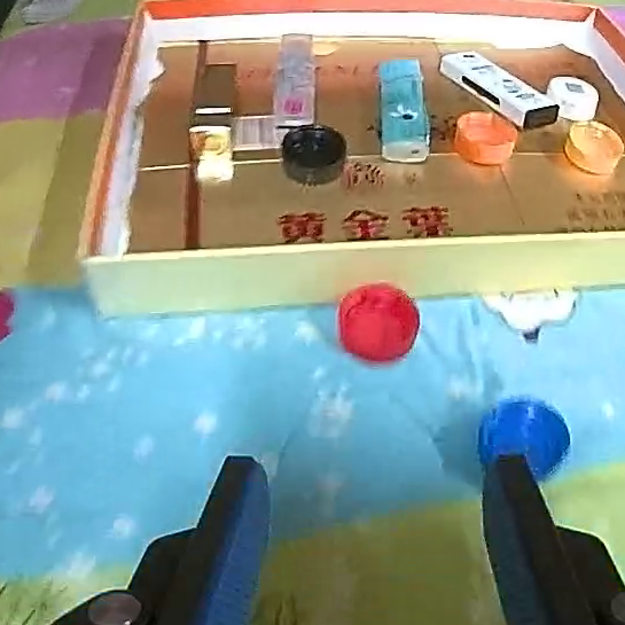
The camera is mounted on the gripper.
1. To stack the white stick at pixel (499, 85) on top of the red cap at pixel (379, 320), which way across the picture must the white stick at pixel (499, 85) be moved, left or right?
left
2. In a vertically flipped version of this photo, is the gold box at pixel (215, 117) on the right or left?
left
3. Suppose a cable pulls the blue cap at pixel (524, 435) and the white stick at pixel (499, 85) toward the lens at the same speed. Does the blue cap at pixel (524, 435) arrive first?
yes
4. After the wrist spins the camera half a turn around its viewing axis, where would the white stick at pixel (499, 85) be relative to the black cap at pixel (315, 154): left or right?
left
